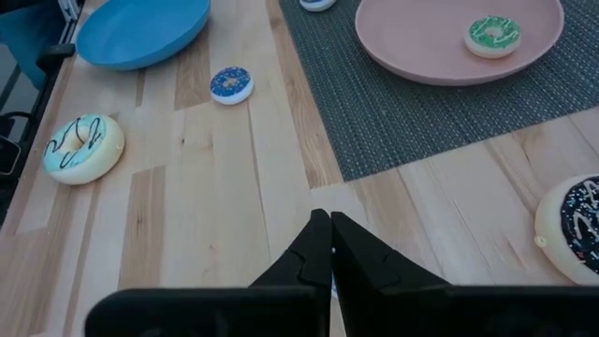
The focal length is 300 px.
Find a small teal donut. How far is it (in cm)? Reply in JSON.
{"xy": [76, 140], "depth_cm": 32.7}
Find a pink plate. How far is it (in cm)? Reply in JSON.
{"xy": [410, 29], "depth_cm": 34.3}
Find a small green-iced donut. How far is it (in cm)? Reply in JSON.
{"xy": [491, 37], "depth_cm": 29.4}
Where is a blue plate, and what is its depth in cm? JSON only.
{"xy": [134, 33], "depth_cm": 44.7}
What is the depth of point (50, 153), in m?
0.312
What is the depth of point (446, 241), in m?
0.227
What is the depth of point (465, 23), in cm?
33.3
